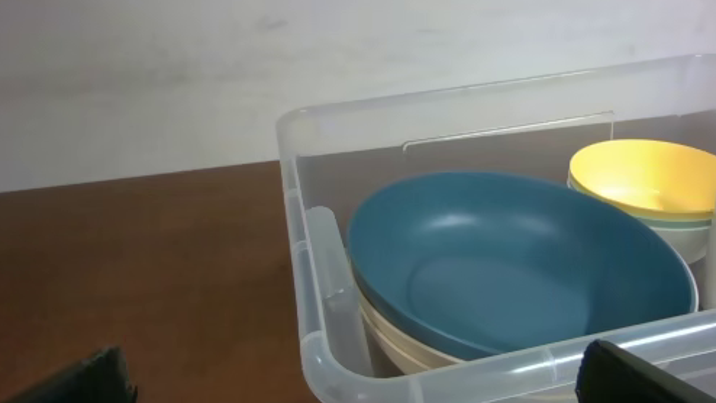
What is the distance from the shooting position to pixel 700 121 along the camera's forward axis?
1.400 feet

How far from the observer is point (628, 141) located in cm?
40.7

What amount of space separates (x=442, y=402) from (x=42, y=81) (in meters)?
0.61

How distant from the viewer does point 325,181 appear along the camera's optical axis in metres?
0.40

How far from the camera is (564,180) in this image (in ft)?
1.41

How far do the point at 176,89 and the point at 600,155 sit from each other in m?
0.47

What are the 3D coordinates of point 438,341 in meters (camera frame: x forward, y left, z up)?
(0.223, -0.038, -0.066)

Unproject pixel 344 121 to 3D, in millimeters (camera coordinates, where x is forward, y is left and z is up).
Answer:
(372, 11, 63)

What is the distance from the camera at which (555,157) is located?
418 millimetres

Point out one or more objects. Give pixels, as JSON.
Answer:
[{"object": "handle lip", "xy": [318, 251]}]

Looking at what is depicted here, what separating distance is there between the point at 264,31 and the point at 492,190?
0.34m

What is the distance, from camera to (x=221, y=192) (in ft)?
1.80

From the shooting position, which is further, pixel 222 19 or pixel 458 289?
pixel 222 19

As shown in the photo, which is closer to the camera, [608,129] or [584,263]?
[584,263]

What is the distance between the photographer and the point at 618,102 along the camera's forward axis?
1.328 ft

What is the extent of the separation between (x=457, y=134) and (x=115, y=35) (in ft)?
1.36

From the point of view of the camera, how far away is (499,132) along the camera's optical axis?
1.313ft

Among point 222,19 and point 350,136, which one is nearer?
point 350,136
